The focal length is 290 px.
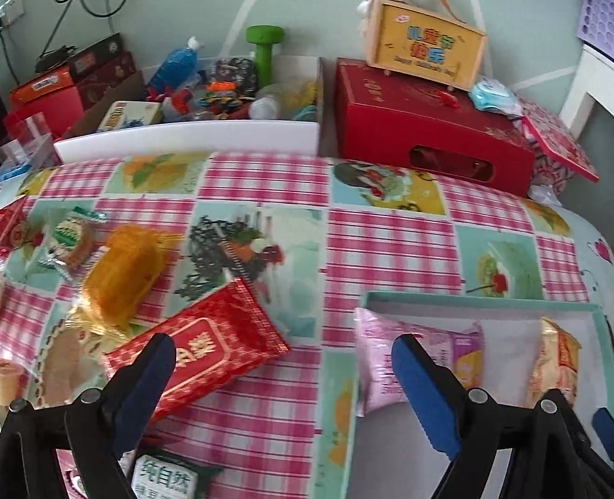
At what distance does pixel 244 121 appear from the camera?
303mm

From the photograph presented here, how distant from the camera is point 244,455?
148mm

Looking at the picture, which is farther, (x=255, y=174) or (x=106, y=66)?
(x=106, y=66)

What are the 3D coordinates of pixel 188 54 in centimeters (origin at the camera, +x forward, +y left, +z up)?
(41.7, 21.5, 37.5)

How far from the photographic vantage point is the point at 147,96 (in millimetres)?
439

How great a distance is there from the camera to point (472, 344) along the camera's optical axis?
16.1 cm

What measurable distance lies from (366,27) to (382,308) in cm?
51.8

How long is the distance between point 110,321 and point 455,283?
283mm

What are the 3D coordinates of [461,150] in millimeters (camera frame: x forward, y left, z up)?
(358, -228, 144)

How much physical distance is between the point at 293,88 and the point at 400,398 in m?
0.465

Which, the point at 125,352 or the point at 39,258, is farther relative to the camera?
the point at 39,258

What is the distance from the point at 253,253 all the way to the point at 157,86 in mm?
463

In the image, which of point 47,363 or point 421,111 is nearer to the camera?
point 47,363

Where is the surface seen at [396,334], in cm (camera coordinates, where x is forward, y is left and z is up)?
(15.9, -5.4, -5.0)

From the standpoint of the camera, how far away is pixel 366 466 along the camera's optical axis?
5.67 inches

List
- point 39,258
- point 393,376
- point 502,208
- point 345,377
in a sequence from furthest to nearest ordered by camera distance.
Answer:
point 502,208 > point 39,258 > point 345,377 > point 393,376

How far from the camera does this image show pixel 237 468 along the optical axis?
0.464 ft

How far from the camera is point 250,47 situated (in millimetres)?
476

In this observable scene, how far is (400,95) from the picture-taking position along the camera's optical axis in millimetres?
378

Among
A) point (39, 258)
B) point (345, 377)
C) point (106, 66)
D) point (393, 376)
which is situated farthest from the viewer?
point (106, 66)

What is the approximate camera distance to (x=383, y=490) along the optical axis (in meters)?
0.133

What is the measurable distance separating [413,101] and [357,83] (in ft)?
0.295

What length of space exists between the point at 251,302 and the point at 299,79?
0.507 metres
